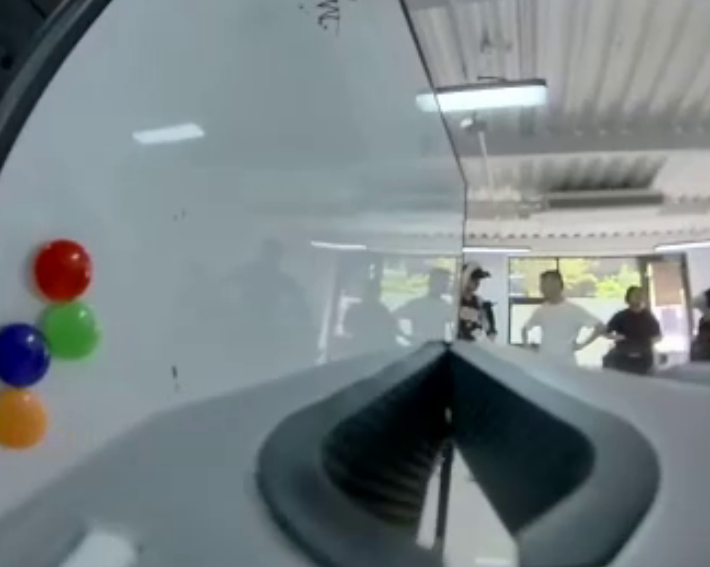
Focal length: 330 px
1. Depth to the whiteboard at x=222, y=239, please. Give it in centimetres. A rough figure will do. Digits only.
23
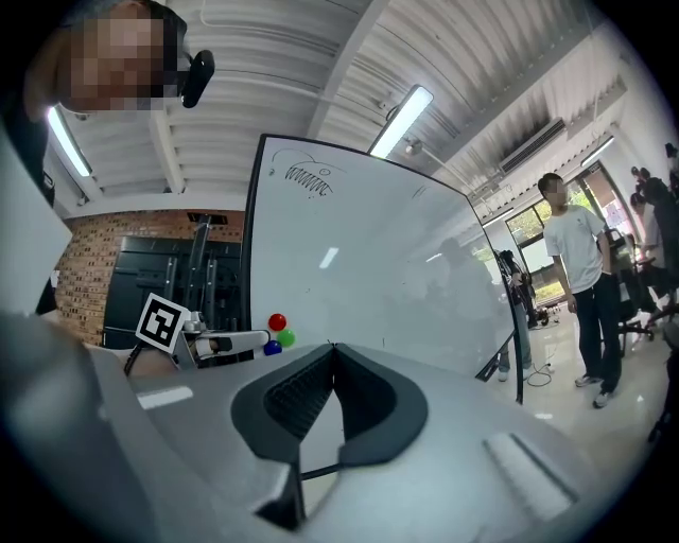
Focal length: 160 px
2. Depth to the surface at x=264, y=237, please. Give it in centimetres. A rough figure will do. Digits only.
28
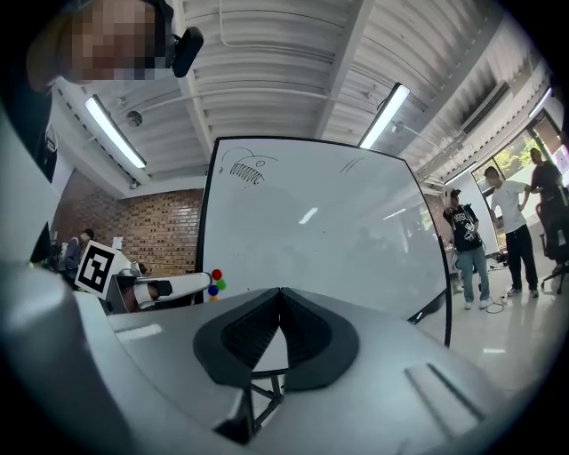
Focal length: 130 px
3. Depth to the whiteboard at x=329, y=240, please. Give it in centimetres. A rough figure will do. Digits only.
41
